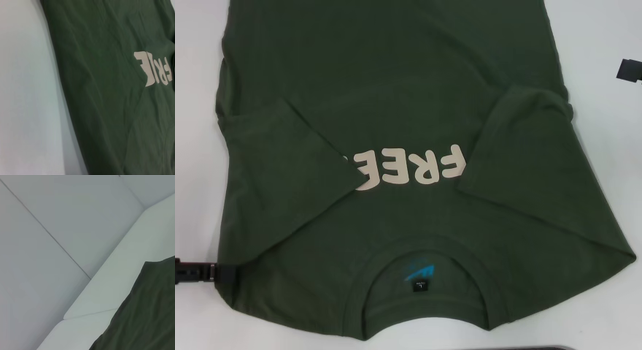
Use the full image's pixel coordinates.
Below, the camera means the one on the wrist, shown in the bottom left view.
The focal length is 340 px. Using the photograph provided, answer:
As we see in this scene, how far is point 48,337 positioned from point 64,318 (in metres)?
0.07

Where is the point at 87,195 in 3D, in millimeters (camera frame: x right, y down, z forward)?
(-1, -247, 1261)

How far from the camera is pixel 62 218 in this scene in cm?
119.5

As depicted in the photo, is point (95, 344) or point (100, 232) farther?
point (100, 232)

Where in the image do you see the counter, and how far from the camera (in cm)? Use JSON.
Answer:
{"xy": [135, 258], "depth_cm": 99.6}

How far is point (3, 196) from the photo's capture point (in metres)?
1.09

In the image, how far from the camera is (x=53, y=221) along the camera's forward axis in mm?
1173

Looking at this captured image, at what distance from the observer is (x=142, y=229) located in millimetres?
1191

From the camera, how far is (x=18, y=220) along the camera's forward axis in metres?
1.10

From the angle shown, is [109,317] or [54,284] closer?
[109,317]

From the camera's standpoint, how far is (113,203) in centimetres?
131.6

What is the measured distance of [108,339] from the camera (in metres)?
0.71

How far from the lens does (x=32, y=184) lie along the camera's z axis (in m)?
1.15

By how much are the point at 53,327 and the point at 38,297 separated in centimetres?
10.5

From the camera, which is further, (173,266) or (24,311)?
(24,311)

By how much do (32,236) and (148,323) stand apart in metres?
0.59

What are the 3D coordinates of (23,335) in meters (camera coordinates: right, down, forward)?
(-0.193, 0.219, 1.041)

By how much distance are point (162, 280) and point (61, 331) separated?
36.6 cm
